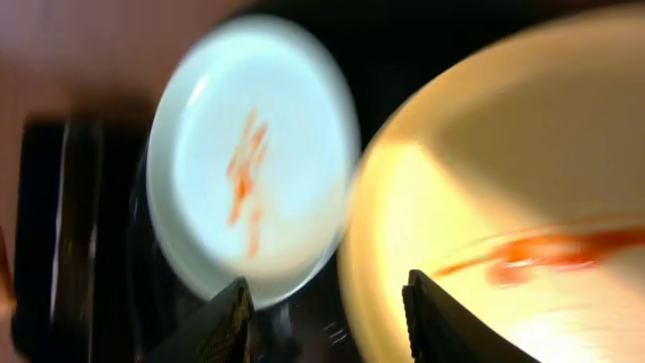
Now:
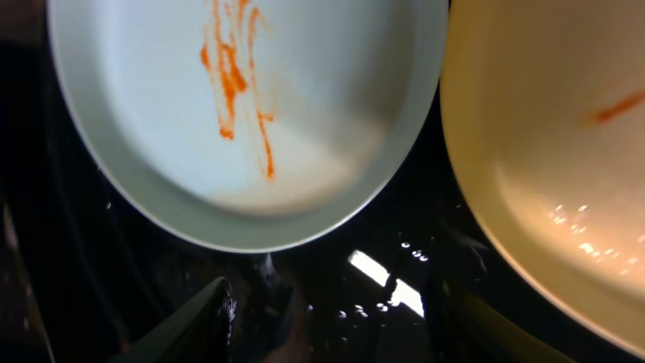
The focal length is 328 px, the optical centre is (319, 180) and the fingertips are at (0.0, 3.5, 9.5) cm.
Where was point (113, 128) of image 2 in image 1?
[169, 197]
